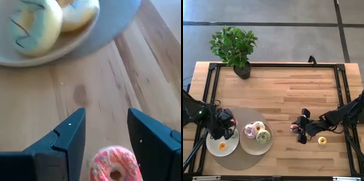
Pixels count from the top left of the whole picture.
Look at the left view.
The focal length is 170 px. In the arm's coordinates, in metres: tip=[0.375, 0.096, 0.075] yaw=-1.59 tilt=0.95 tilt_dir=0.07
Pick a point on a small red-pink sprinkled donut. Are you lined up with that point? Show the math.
Small red-pink sprinkled donut: pixel (114, 163)
Spot straight below the gripper: (113, 144)
Offset right in the image ≈ -0.001 m
Offset up in the image ≈ -0.017 m
Image right, in the arm's axes = (cos(yaw), sin(yaw)) = (cos(-1.59), sin(-1.59)) = (-0.019, -1.000)
Image up, in the arm's axes = (-sin(yaw), cos(yaw)) = (1.000, -0.019)
Move = offset right × image right + offset up × image up = -0.001 × (-0.019, -1.000) + (-0.017) × (1.000, -0.019) = (-0.017, 0.001) m
New position = tip + move = (0.375, 0.096) + (-0.017, 0.001) = (0.358, 0.097) m
Length of the move = √((-0.017)² + 0.001²) = 0.017 m
Lined up (within 0.02 m)? 0.017 < 0.02, so yes
